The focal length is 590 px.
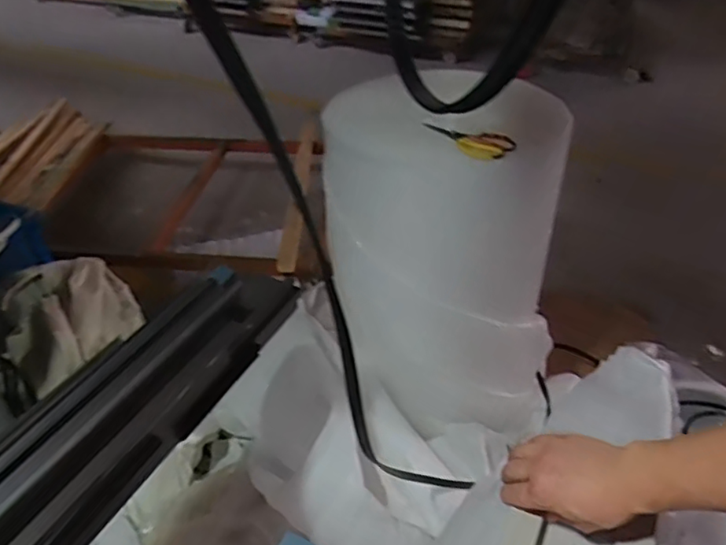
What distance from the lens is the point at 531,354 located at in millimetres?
1502

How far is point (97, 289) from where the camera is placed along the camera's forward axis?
167.6 centimetres

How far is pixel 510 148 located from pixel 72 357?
3.755 feet

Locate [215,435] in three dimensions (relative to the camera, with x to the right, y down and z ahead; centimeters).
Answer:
(-37.8, 41.9, 151.6)

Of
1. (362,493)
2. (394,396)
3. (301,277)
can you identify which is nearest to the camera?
(362,493)

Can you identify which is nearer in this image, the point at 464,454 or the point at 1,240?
the point at 464,454

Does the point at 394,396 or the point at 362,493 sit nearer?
the point at 362,493

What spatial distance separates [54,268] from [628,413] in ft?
4.99

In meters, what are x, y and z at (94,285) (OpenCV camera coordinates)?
(-0.765, 0.037, 1.684)

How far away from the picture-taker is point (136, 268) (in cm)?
240.7

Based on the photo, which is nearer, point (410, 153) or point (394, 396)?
point (410, 153)

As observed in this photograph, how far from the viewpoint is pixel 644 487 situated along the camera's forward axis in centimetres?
53.1

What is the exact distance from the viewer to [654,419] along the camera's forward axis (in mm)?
822

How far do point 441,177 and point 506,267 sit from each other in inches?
11.30

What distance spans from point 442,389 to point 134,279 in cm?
148.4

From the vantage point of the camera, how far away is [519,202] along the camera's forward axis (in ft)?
4.12

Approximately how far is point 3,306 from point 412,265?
1.11 m

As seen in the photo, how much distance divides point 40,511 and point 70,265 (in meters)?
1.12

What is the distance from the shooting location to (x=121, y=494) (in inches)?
28.44

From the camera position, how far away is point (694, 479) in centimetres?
49.4

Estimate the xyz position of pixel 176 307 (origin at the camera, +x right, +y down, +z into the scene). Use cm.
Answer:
(-27.8, 5.2, 88.0)

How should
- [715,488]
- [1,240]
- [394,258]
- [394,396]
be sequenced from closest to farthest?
1. [715,488]
2. [394,258]
3. [394,396]
4. [1,240]

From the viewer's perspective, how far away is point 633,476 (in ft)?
1.77
